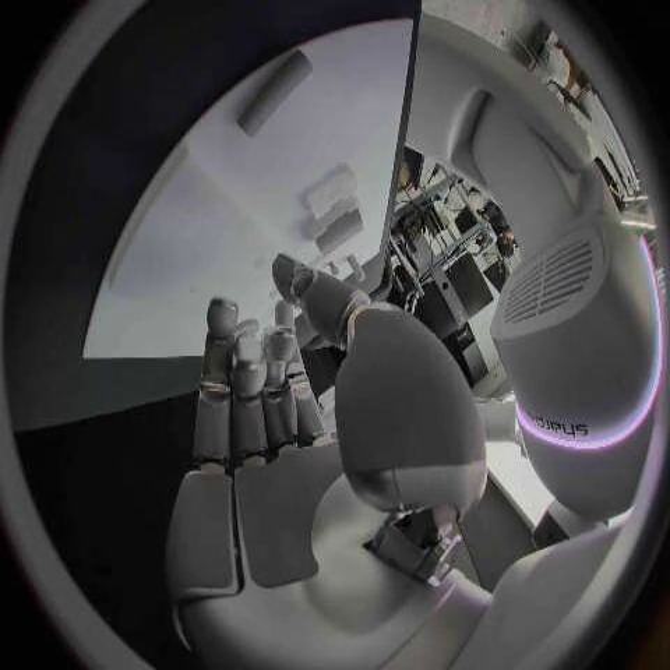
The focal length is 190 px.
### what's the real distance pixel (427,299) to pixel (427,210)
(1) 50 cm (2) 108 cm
(1) 50 cm

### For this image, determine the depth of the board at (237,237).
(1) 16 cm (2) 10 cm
(1) 16 cm

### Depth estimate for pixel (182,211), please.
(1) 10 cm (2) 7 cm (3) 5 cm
(1) 10 cm

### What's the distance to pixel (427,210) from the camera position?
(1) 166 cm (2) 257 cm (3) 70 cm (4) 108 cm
(4) 108 cm

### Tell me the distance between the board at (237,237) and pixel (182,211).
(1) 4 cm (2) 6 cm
(2) 6 cm

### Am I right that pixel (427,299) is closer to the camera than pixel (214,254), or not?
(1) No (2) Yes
(1) No

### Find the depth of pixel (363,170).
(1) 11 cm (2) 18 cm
(2) 18 cm

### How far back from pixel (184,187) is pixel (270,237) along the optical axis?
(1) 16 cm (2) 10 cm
(2) 10 cm

